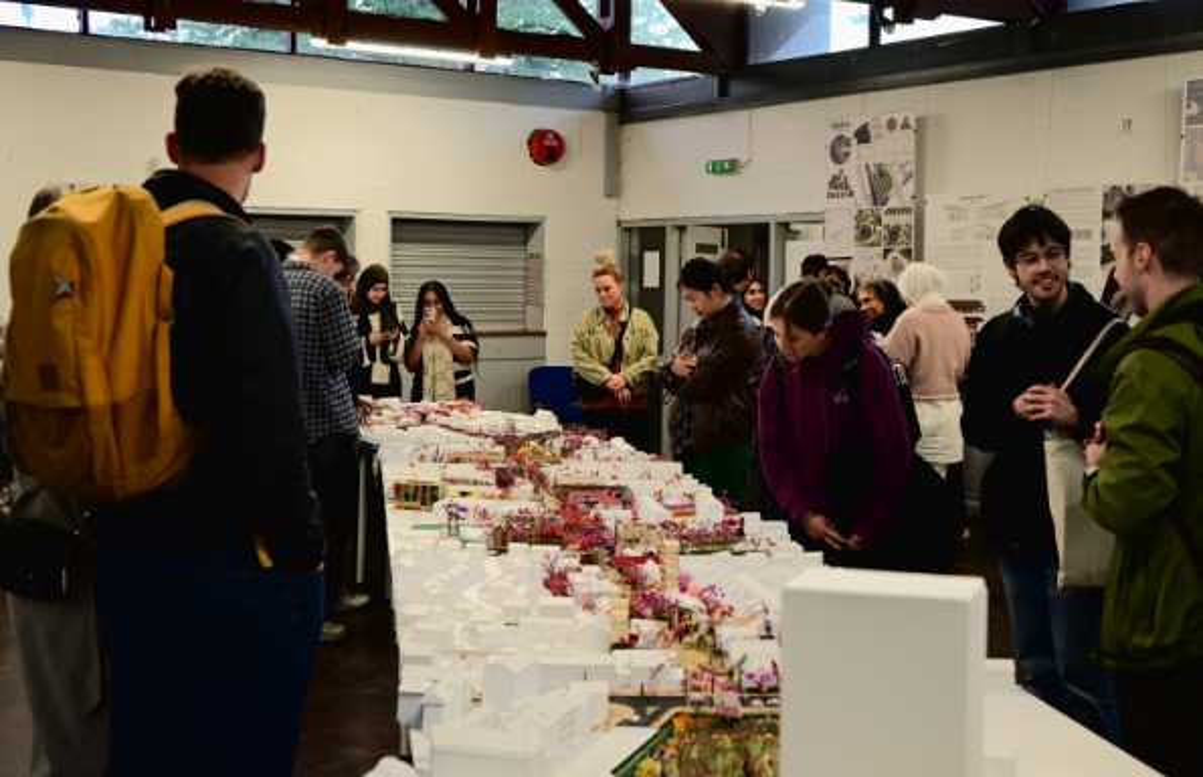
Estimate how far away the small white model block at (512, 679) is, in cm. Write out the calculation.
Endpoints: (483, 682), (541, 682)
Physical size ≈ 9.6 cm
Size in pixels = 541 - 483 = 58 px
Focal length ≈ 1410 px
Distance = focal length × physical size / size in pixels = 1410 × 9.6 / 58 = 233.4 cm
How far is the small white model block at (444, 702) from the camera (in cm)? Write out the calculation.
Endpoints: (447, 677), (447, 722)
Physical size ≈ 7.4 cm
Size in pixels = 722 - 677 = 45 px
Distance = focal length × physical size / size in pixels = 1410 × 7.4 / 45 = 231.9 cm
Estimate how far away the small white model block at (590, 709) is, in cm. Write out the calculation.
Endpoints: (589, 681), (589, 732)
Physical size ≈ 8.0 cm
Size in pixels = 732 - 681 = 51 px
Distance = focal length × physical size / size in pixels = 1410 × 8.0 / 51 = 221.2 cm
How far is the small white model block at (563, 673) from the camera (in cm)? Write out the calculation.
Endpoints: (540, 673), (586, 673)
Physical size ≈ 8.0 cm
Size in pixels = 586 - 540 = 46 px
Distance = focal length × physical size / size in pixels = 1410 × 8.0 / 46 = 245.2 cm
